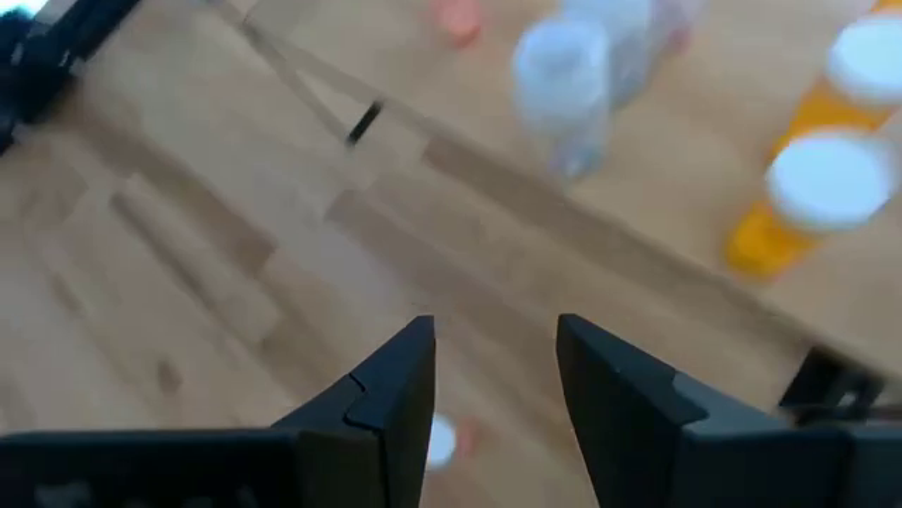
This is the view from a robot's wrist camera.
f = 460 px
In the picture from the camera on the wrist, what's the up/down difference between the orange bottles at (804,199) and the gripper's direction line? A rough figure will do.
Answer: Up 29 mm.
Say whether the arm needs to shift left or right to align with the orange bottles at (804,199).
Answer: Right.
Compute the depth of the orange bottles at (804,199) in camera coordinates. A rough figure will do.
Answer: About 113 mm.
